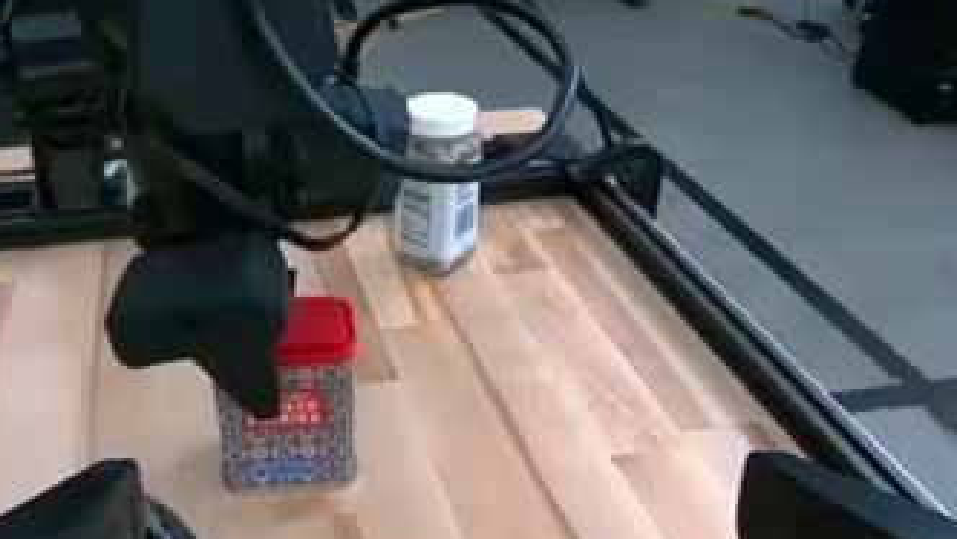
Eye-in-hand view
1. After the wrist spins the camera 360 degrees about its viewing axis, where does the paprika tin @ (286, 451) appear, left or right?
left
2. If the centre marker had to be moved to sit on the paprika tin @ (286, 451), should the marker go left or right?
left
